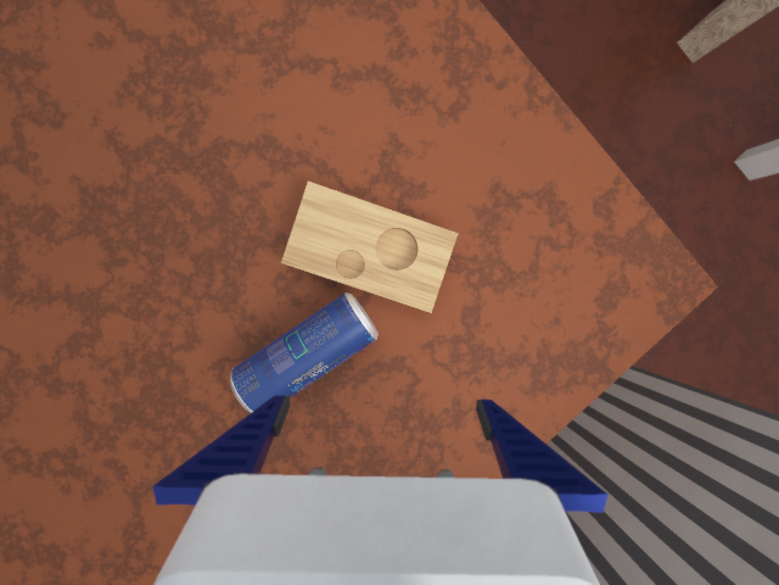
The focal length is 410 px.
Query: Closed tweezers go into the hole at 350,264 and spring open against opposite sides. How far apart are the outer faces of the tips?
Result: Around 2.7 cm
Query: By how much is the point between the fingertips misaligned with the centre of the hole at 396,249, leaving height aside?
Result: Around 7.9 cm
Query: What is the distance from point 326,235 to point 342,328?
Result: Around 8.8 cm
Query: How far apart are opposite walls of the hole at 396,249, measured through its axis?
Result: Around 4.0 cm
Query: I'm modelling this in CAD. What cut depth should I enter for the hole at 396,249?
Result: Around 1.3 cm
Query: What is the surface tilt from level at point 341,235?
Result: Around 0°
